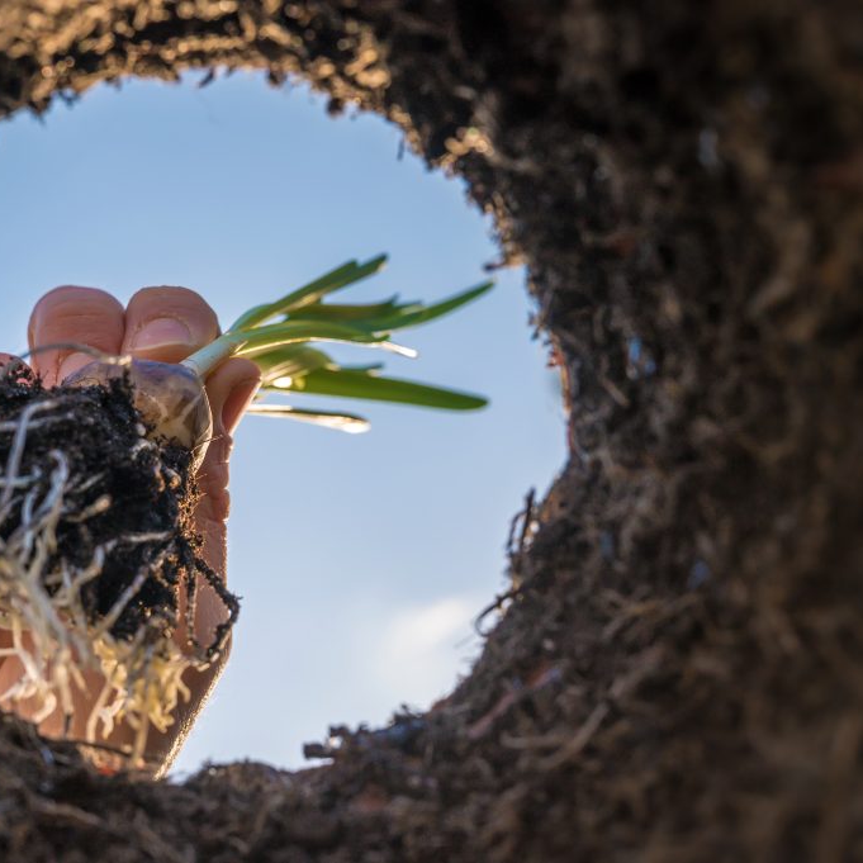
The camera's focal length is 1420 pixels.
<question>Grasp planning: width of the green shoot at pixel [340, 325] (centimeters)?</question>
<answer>3.1 centimeters</answer>
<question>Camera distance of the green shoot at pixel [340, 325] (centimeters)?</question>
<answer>27.9 centimeters</answer>
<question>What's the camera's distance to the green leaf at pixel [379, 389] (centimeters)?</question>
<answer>27.3 centimeters</answer>
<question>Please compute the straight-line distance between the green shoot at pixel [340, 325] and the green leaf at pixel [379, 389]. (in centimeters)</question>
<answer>1.6 centimeters</answer>
